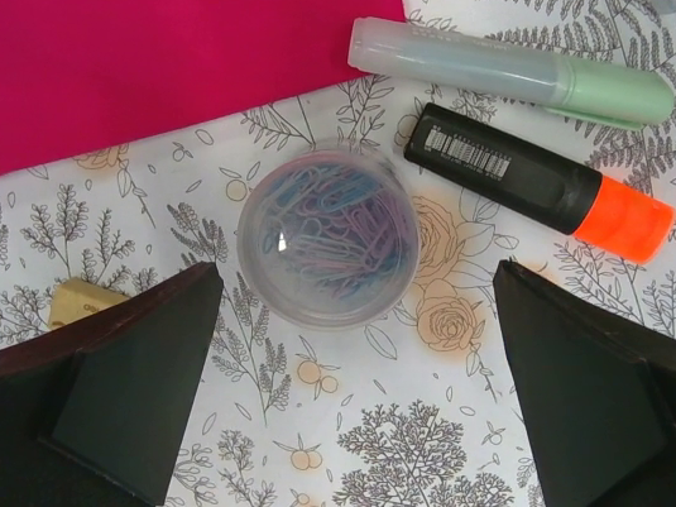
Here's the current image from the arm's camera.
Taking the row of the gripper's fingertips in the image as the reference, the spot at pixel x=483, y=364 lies below it.
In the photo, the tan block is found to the left of the gripper.
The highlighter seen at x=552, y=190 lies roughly 9 centimeters from the fingertips.
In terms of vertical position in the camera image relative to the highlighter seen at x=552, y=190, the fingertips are further down.
